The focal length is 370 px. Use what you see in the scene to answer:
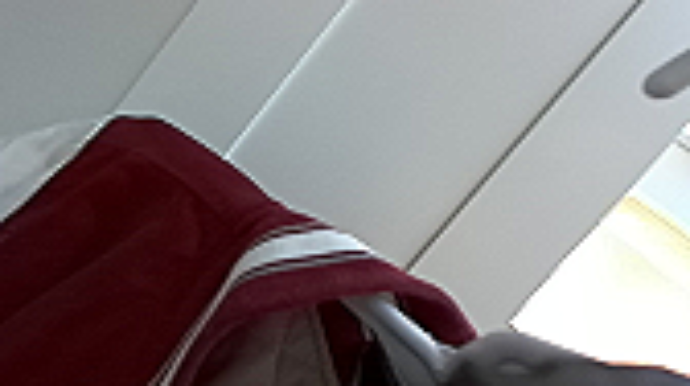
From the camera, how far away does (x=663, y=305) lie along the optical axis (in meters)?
3.52

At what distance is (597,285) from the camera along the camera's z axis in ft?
11.77

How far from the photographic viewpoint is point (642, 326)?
353.9 centimetres
